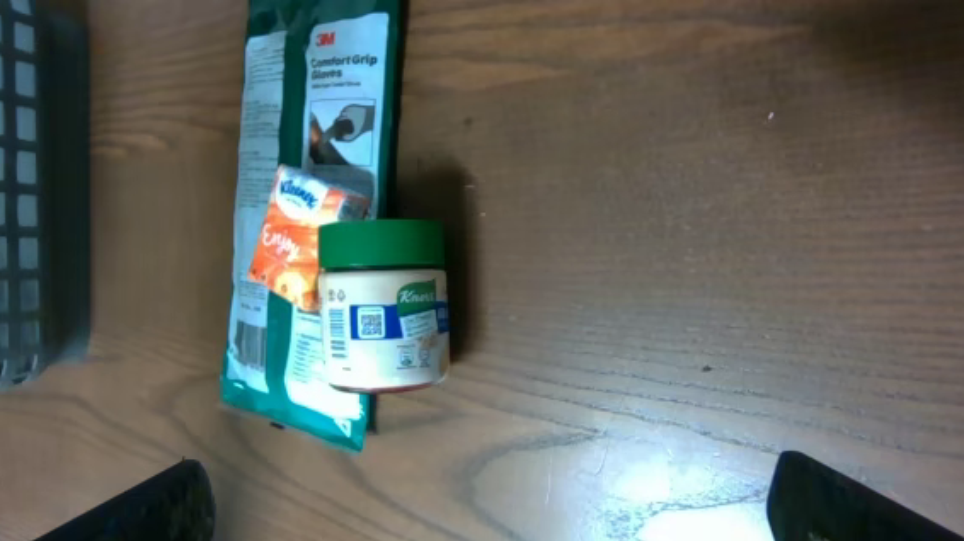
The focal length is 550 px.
[request] Turning the image 90 degrees counterclockwise, in which half would the package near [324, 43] land, bottom or top?
[reply] bottom
[request] Does the package come before or after the image centre in a right-to-left scan?
[reply] after
[request] Suppose a haze effect is added that grows stronger toward the bottom of the picture; which of the jar or the package looks hazier?
[reply] the jar
[request] Plotting raw top-origin pixel (x, y) centers on a standard y-up chart, which point sits nearer the chart's bottom, the package or the jar?
[reply] the package
